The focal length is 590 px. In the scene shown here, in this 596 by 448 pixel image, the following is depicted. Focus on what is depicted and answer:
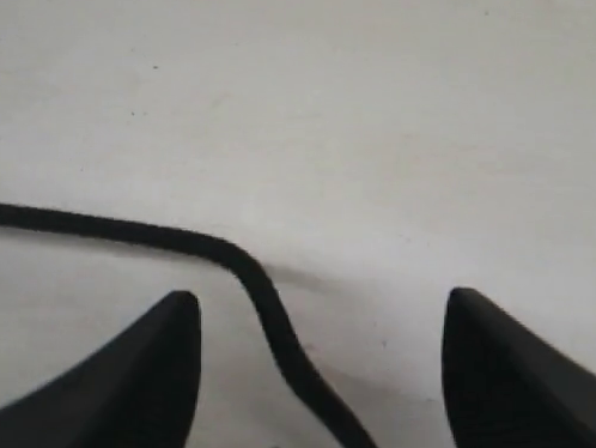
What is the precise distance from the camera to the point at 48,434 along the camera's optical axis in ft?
0.22

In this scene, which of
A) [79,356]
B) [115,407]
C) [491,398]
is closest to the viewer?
[115,407]

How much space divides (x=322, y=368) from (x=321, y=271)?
32 millimetres

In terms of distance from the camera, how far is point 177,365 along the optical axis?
10.4cm

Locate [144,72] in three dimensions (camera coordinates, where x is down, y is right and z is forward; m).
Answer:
(-0.054, -0.055, 0.209)

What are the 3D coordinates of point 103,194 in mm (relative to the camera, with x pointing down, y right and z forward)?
(-10, -67, 205)

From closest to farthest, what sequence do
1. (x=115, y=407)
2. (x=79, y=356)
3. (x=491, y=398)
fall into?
1. (x=115, y=407)
2. (x=491, y=398)
3. (x=79, y=356)

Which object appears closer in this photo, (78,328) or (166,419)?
(166,419)

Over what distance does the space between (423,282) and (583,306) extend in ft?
0.18

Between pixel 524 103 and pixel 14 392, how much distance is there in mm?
201

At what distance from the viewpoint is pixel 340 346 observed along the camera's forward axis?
0.665ft

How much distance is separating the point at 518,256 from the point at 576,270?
0.02m

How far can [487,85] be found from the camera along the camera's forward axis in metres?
0.21

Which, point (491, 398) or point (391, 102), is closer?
point (491, 398)

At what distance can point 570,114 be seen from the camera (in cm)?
21.3

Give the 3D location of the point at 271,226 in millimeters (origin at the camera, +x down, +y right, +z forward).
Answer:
(1, -9, 206)

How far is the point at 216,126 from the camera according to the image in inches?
8.20

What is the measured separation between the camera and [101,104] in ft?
0.68

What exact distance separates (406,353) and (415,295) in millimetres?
20

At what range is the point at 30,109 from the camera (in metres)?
0.21

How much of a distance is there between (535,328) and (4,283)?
18.0 cm

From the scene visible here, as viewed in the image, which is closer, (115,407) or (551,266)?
(115,407)

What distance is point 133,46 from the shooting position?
0.689 ft
